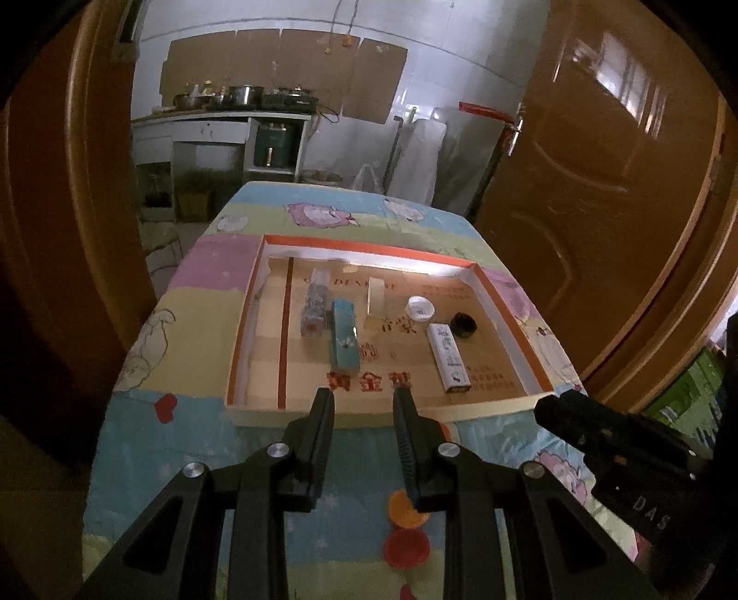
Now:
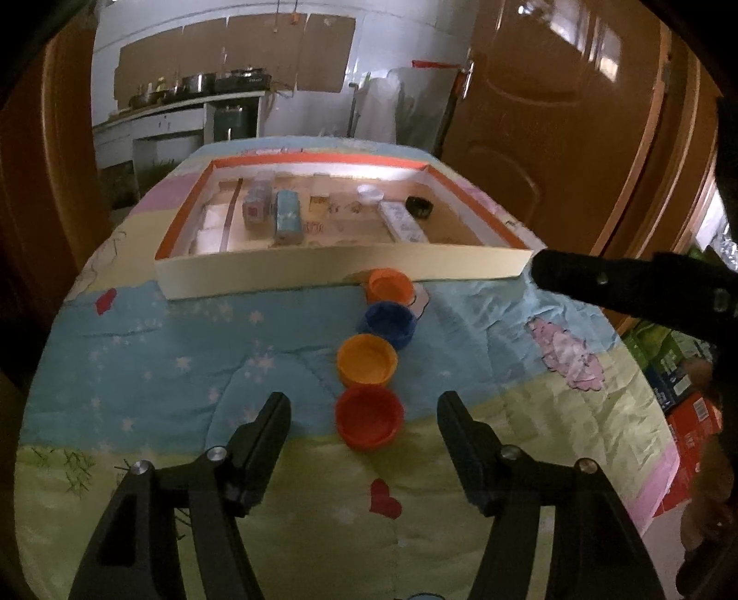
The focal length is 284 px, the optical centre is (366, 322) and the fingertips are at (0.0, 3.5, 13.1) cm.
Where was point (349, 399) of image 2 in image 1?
[394, 539]
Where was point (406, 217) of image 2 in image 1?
[452, 347]
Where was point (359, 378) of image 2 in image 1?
[402, 522]
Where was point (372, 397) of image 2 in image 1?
[411, 537]
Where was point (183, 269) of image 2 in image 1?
[252, 414]
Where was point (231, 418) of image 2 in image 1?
[305, 549]
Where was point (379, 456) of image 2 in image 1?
[410, 572]
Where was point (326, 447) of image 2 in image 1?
[373, 565]
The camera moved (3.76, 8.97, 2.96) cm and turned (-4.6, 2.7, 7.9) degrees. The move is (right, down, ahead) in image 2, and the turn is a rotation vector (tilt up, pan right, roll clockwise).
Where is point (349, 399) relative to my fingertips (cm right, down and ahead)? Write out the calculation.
In image 1: (394, 539)
Lens distortion: too large to triangulate
Depth ≈ 12.5 cm
Right of the camera = (x - centre x) · depth / focal length = (349 - 366) · 12.5 / 284 = -0.7 cm
Down from the camera = (y - centre y) · depth / focal length = (399 - 322) · 12.5 / 284 = 3.4 cm
From the fingertips = (right, down, depth) - fingertips = (-0.7, 3.4, 12.5) - (0.0, 3.5, 13.1) = (-0.7, -0.1, -0.6) cm
Between the fingers? yes
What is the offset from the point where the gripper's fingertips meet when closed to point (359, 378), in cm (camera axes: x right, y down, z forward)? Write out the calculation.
In image 1: (402, 522)
Lens distortion: too large to triangulate
Depth ≈ 13.6 cm
Right of the camera = (x - centre x) · depth / focal length = (359 - 366) · 13.6 / 284 = -0.3 cm
Down from the camera = (y - centre y) · depth / focal length = (378 - 322) · 13.6 / 284 = 2.7 cm
From the fingertips = (right, down, depth) - fingertips = (-0.3, 2.7, 13.6) - (0.0, 3.5, 13.1) = (-0.3, -0.8, 0.5) cm
Between the fingers? maybe
